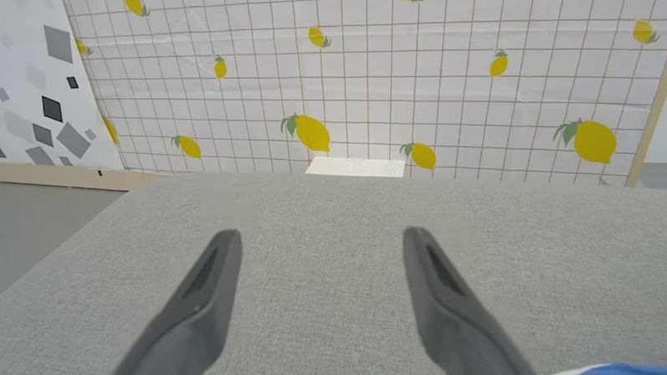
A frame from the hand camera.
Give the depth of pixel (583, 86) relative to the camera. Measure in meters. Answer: 0.805 meters.
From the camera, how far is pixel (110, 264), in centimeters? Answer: 33.3 centimeters.
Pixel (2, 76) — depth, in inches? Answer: 41.9 inches.
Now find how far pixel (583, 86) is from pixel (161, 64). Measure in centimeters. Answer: 89.4 centimeters.
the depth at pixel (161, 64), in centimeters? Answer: 94.8 centimeters.
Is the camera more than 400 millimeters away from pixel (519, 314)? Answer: No.
